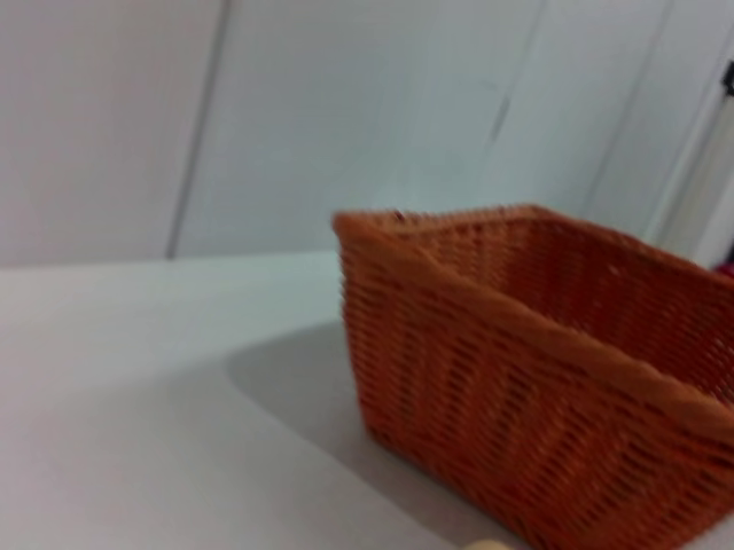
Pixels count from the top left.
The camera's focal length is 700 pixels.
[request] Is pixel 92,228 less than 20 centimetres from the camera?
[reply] No
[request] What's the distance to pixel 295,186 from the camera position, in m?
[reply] ~0.518 metres
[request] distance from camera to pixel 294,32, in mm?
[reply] ~450 millimetres
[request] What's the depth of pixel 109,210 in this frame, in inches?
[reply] ~16.5 inches
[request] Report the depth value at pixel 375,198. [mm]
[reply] ~589 millimetres
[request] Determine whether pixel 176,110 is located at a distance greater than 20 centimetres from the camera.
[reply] Yes
